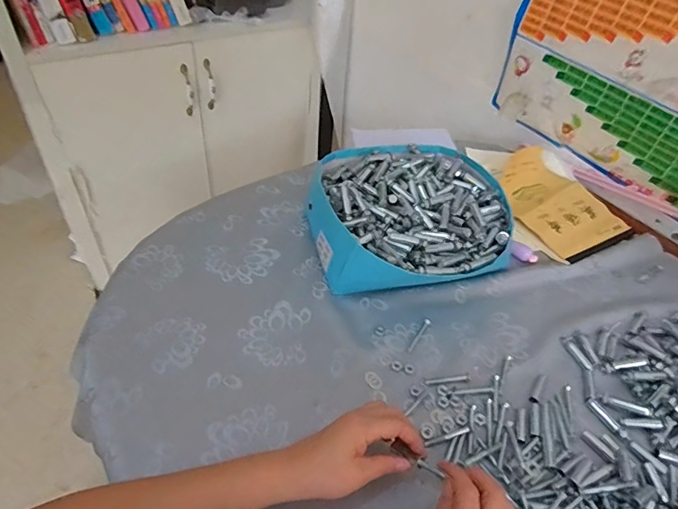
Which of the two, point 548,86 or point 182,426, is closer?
point 182,426

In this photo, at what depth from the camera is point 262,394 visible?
511mm

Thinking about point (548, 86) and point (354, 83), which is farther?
point (354, 83)

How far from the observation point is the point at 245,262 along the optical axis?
0.65 m

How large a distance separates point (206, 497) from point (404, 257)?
364 millimetres

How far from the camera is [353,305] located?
61.4cm

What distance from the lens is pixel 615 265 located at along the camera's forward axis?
70.8 centimetres

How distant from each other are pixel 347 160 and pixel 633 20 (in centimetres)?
49.2

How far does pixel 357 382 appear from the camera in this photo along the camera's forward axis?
53.3cm

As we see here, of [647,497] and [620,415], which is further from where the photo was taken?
[620,415]

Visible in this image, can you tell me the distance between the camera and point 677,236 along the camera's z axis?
30.67 inches

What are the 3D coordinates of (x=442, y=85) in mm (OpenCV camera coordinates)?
(252, -411, 1096)

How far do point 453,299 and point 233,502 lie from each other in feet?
1.26

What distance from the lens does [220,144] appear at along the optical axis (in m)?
1.38

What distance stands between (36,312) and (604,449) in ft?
5.24

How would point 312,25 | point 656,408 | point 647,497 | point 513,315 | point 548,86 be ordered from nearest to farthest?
1. point 647,497
2. point 656,408
3. point 513,315
4. point 548,86
5. point 312,25

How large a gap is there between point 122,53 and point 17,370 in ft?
3.10

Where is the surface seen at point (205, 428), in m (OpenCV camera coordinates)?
(-0.141, 0.185, 0.478)

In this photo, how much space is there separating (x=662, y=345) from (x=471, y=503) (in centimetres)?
40.0

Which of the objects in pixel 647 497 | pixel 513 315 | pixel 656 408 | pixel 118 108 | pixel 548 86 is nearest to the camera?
pixel 647 497

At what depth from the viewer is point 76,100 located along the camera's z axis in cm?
107.4

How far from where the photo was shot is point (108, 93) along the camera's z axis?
43.39 inches

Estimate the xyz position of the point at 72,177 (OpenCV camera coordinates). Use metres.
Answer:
(-0.683, -0.197, 1.158)
